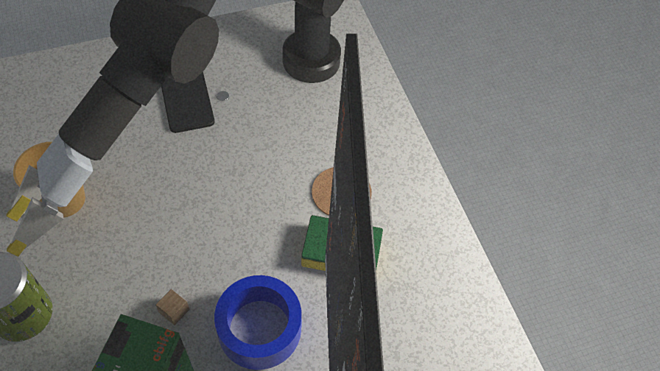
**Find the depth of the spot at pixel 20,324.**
32.1 inches

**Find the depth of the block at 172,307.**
33.7 inches

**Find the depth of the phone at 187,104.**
41.4 inches

